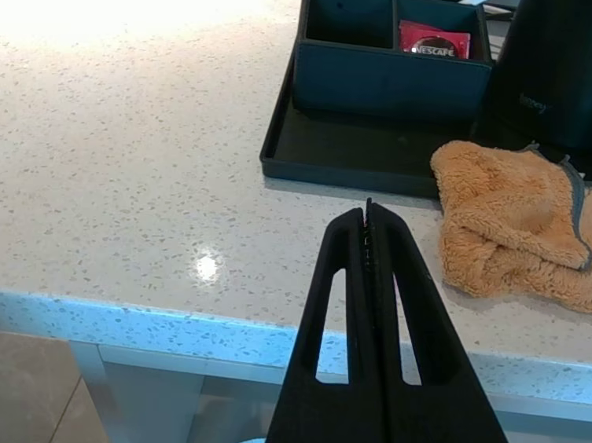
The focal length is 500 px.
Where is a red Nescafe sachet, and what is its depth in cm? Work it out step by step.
Pixel: (435, 38)
Opposite edges: (400, 35), (469, 46)
Span in the image = sqrt((469 - 400)**2 + (46 - 35)**2) = 70 px
Physical span ~ 6.1 cm
Depth = focal length * physical span / span in the image = 500 * 6.1 / 70 = 43.6 cm
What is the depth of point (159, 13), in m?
0.56
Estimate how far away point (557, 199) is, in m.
0.30
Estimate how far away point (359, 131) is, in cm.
40.8
